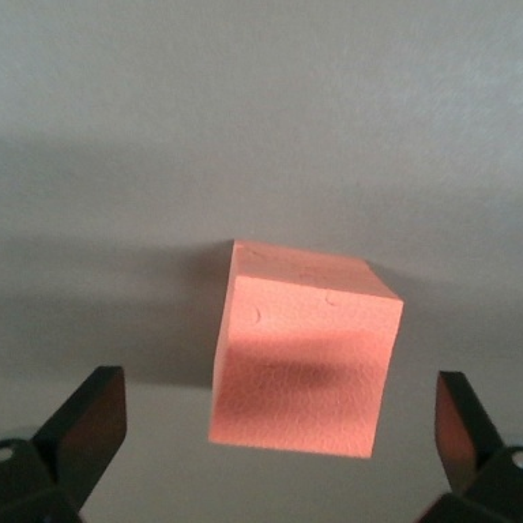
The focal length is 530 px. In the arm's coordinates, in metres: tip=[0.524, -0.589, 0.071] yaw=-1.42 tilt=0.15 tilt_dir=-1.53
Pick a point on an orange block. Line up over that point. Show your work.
Orange block: at (308, 326)
Going straight down, the gripper lands at: (278, 383)
Offset right in the image ≈ 0.011 m
Offset up in the image ≈ 0.020 m
Image right, in the arm's axes = (cos(yaw), sin(yaw)) = (cos(-1.42), sin(-1.42)) = (0.150, -0.989)
Image up, in the arm's axes = (-sin(yaw), cos(yaw)) = (0.989, 0.150)
Move = offset right × image right + offset up × image up = 0.011 × (0.150, -0.989) + 0.020 × (0.989, 0.150) = (0.021, -0.008) m
Target = tip + move = (0.524, -0.589) + (0.021, -0.008) = (0.545, -0.597) m
Length of the move = √(0.021² + (-0.008)²) = 0.022 m
Already lined up (within 0.02 m)? 0.022 ≥ 0.02, so no
